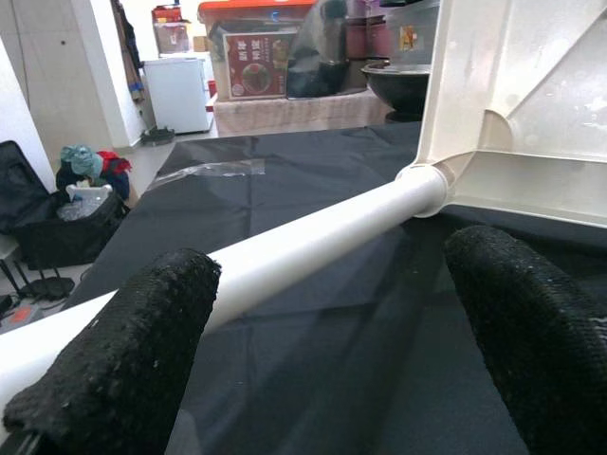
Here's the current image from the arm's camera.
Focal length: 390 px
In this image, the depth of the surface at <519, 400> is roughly 7.4cm.
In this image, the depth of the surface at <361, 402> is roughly 20.1cm.
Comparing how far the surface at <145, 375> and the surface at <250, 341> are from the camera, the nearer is the surface at <145, 375>.
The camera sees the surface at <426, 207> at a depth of 34.7cm.
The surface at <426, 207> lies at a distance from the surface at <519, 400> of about 28.6cm.
